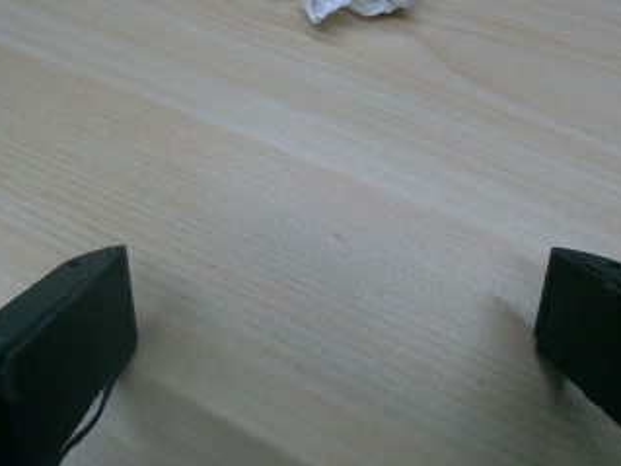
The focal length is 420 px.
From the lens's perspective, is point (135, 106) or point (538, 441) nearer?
point (538, 441)

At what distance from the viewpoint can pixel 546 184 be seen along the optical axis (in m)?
0.120

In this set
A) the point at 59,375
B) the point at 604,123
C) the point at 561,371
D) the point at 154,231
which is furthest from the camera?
the point at 604,123

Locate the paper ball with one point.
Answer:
(353, 6)

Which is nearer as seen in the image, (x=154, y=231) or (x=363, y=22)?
(x=154, y=231)

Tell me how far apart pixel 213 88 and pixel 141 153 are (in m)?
0.031

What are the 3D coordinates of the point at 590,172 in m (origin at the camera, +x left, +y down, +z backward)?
(-0.080, -0.017, -0.123)

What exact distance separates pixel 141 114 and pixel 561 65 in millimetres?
137

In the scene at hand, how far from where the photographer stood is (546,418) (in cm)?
9.3

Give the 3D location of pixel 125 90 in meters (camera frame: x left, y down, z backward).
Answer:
(0.059, -0.045, -0.132)

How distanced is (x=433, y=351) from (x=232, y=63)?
0.107 m

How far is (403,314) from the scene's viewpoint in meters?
0.102

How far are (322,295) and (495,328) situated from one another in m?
0.042

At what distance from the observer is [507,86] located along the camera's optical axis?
13.7cm

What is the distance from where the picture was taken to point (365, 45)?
143 mm

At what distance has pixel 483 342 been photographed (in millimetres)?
100

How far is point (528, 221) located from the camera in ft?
0.376

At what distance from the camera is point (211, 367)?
95 mm
